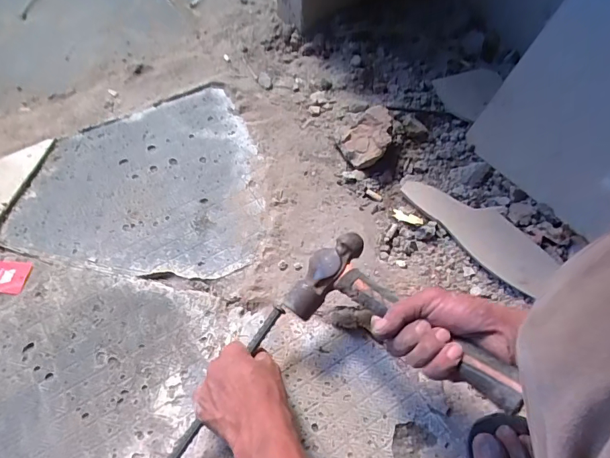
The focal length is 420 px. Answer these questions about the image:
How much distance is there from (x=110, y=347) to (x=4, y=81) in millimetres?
647

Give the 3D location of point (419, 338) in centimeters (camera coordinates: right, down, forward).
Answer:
(10.8, 10.3, 39.9)

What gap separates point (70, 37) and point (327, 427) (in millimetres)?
908

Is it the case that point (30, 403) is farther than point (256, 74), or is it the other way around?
point (256, 74)

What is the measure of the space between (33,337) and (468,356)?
0.521 metres

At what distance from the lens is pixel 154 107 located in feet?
2.477

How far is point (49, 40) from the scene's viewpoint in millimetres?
892

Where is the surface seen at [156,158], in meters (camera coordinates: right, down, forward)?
(-0.245, -0.116, 0.700)

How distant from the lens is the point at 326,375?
1.706ft

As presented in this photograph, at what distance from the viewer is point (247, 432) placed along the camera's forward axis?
0.372 metres

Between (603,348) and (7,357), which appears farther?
(7,357)

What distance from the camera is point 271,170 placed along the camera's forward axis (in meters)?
0.693

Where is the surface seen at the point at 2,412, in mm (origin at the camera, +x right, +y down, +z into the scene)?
(-352, 214, 494)

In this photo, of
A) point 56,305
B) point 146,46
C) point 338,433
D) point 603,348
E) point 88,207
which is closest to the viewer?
point 603,348

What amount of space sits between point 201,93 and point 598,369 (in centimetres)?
77.0

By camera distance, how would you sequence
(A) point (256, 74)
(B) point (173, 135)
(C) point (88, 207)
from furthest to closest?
(A) point (256, 74) > (B) point (173, 135) > (C) point (88, 207)

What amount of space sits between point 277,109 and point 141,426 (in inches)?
21.69

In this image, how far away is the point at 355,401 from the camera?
50.4 cm

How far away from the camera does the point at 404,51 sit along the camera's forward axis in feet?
2.675

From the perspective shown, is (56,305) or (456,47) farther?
(456,47)

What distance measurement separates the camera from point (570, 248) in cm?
62.5

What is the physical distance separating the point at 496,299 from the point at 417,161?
9.92 inches

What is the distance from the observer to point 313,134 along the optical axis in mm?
734
